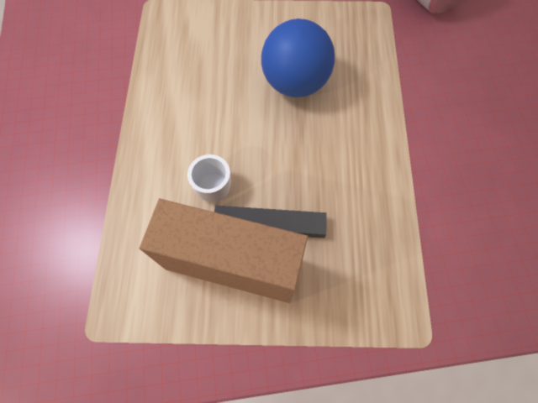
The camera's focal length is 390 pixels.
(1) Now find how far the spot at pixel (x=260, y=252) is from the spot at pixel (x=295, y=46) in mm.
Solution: 176
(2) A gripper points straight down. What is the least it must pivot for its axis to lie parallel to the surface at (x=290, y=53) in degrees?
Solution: 54
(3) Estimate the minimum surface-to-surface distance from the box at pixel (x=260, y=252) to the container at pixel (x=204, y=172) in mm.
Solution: 26
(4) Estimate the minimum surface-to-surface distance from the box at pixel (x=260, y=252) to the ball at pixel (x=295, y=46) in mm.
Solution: 137
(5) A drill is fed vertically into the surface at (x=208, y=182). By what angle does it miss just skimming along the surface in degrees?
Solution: 90
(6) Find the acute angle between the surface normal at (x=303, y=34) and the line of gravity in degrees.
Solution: 7
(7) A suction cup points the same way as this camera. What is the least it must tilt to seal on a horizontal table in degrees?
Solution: 21
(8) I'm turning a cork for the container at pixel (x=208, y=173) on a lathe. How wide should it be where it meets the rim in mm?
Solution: 28
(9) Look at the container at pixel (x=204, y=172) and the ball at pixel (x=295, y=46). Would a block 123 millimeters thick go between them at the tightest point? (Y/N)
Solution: N.
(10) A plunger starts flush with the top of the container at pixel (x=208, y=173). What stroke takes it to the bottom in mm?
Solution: 26
